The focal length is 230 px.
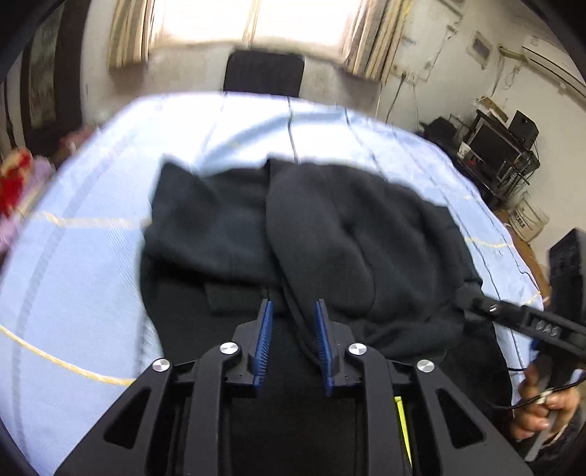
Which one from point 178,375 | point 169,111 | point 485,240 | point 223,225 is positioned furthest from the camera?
point 169,111

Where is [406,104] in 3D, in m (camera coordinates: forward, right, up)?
(1.144, 0.758, 0.971)

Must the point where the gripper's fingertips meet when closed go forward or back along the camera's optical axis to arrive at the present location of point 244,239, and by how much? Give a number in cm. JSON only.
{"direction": "forward", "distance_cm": 4.7}

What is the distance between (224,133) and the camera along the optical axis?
13.24 inches

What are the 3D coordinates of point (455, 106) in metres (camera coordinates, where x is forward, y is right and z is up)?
(1.104, 1.214, 1.074)

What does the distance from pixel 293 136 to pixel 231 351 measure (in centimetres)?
39.3

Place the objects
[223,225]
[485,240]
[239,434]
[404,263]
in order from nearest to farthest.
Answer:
[239,434] < [404,263] < [223,225] < [485,240]

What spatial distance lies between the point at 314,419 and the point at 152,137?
1.443 feet

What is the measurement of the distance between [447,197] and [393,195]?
0.29 meters

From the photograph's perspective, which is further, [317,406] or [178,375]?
[317,406]

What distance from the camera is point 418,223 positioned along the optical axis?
205 mm

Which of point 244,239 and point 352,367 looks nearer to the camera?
point 352,367

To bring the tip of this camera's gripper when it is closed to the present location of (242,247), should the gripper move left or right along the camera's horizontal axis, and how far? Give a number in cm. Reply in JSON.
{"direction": "left", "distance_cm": 3.8}

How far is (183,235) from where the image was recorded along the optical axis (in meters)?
0.15

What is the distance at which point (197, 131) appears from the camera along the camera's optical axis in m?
0.33

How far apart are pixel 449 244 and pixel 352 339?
172 millimetres

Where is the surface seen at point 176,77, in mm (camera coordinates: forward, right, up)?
(854, -654, 956)

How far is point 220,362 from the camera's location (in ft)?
0.22

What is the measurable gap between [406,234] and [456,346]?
126 mm

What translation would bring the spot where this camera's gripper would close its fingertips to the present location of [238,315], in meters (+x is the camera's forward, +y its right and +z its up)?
(0.022, -0.039, -0.012)

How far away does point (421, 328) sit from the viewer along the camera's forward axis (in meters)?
0.13

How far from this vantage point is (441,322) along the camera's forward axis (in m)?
0.13

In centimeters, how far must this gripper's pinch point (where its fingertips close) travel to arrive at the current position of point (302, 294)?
1.5

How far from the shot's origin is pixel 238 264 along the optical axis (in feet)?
0.51

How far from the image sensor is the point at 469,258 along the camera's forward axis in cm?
23.2

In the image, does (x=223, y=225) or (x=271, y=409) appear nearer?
(x=271, y=409)

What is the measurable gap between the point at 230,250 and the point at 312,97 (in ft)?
4.34
